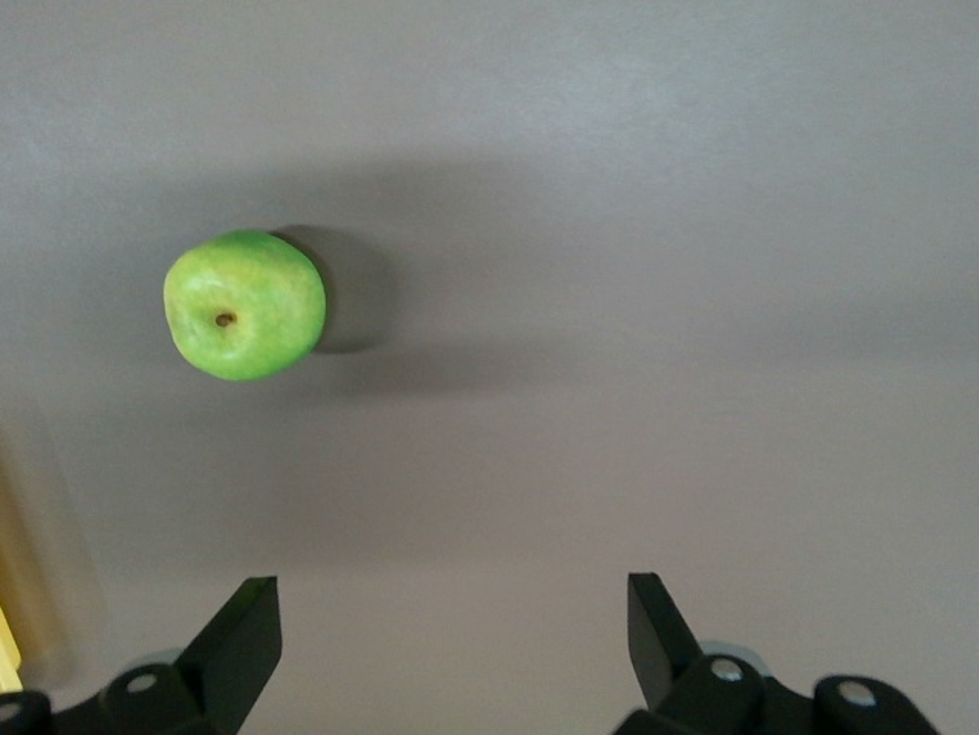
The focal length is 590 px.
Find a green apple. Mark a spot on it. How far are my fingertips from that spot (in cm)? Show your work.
Where the fingertips would meet: at (454, 585), depth: about 16.4 cm
Green apple: at (242, 294), depth: about 29.6 cm
Forward = object depth - fingertip depth = 29.6 - 16.4 = 13.2 cm
Right of the fingertips: about -11.5 cm
Down from the fingertips: about -9.7 cm
Total distance = sqrt(forward^2 + right^2 + down^2) = sqrt(13.2^2 + (-11.5)^2 + (-9.7)^2) = 20.0 cm
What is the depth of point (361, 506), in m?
0.41
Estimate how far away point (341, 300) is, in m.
0.36
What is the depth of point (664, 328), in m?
0.37
